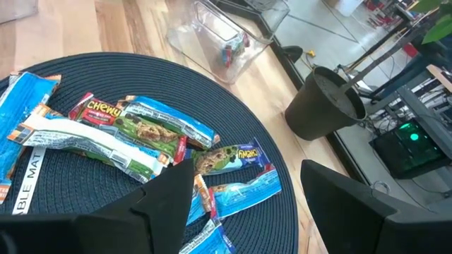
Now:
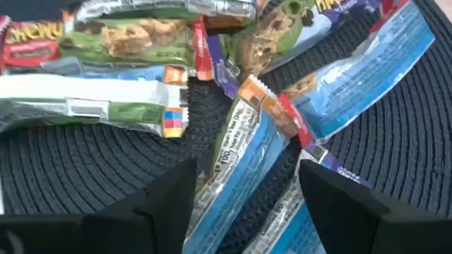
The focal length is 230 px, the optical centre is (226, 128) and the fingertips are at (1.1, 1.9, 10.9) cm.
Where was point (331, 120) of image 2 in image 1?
[227, 209]
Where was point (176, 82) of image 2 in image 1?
[162, 162]
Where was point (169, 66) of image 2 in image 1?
[162, 153]
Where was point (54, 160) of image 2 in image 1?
[75, 175]
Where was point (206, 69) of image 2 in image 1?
[178, 161]
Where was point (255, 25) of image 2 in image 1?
[209, 151]
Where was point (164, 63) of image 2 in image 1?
[160, 150]
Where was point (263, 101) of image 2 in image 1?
[200, 188]
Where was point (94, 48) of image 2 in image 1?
[131, 129]
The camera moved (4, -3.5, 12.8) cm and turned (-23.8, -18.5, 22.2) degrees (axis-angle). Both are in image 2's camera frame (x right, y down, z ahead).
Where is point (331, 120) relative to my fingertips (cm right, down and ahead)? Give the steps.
Same point in image 1: (227, 209)
Lens distortion: small
Without the rotation = (227, 209) rotated by (23.8, 18.5, -22.2) degrees = (314, 93)
Shift in y = 93 - 120 = -27 px
Pixels from centre = 93 - 128 = -35 px
Depth = (focal length · move down - pixels from centre · move ahead) / shift = (230 · (-3.5) - (-35) · 12.8) / (-27) = (-805 - (-448)) / (-27) = -357 / (-27) = 13.2 cm
Right of the camera = (x - centre x) · depth / focal length = (331 - 226) · 13.2 / 230 = 6.0 cm
Down from the camera = (y - centre y) · depth / focal length = (120 - 128) · 13.2 / 230 = -0.5 cm
Offset = (right, down, depth) - fingertips = (6.0, -0.5, 13.2) - (1.1, 1.9, 10.9) = (4.9, -2.4, 2.3) cm
Between the fingers? no
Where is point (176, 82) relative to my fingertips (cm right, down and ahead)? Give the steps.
Same point in image 1: (162, 162)
Lens distortion: small
Without the rotation = (162, 162) rotated by (23.8, 18.5, -22.2) degrees = (235, 74)
Shift in x = 235 - 176 = 59 px
Pixels from centre = 235 - 226 = 9 px
Depth = (focal length · move right - pixels from centre · move ahead) / shift = (230 · 4 - 9 · 12.8) / 59 = (920 - 115.2) / 59 = 804.8 / 59 = 13.6 cm
Right of the camera = (x - centre x) · depth / focal length = (176 - 226) · 13.6 / 230 = -3.0 cm
Down from the camera = (y - centre y) · depth / focal length = (82 - 128) · 13.6 / 230 = -2.7 cm
Offset = (right, down, depth) - fingertips = (-3.0, -2.7, 13.6) - (1.1, 1.9, 10.9) = (-4.1, -4.6, 2.7) cm
Between the fingers? no
